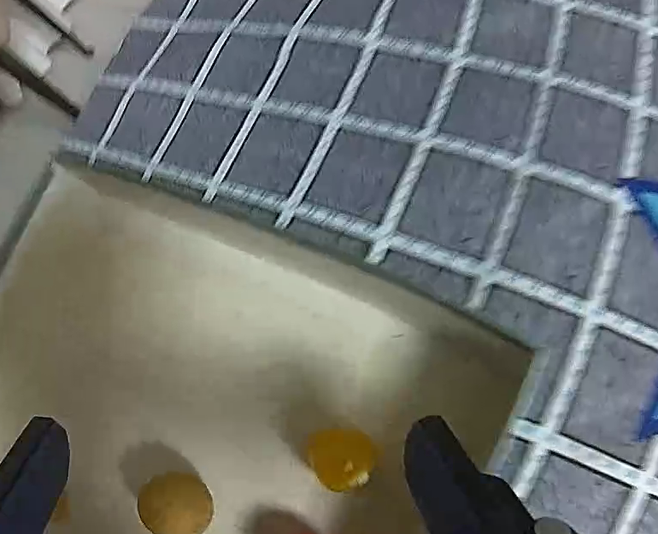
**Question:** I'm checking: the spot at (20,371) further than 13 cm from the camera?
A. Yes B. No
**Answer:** A.

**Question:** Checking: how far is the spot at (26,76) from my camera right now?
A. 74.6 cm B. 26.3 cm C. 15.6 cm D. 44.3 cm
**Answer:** A.

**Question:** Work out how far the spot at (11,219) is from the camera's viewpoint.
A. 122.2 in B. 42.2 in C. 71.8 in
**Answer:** B.

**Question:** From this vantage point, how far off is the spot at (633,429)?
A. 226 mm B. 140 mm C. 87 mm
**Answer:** B.

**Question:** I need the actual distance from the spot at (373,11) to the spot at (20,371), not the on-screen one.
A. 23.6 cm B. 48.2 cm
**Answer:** A.

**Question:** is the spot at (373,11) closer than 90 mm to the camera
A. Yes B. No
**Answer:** B.

